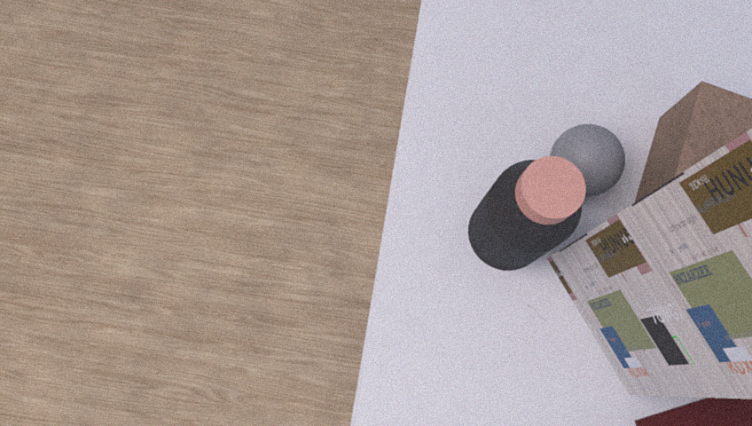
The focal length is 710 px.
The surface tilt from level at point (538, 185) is 0°.
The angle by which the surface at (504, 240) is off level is 89°.
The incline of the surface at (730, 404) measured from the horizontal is 0°.
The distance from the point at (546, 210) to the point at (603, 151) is 4 inches.
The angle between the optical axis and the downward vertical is 14°.
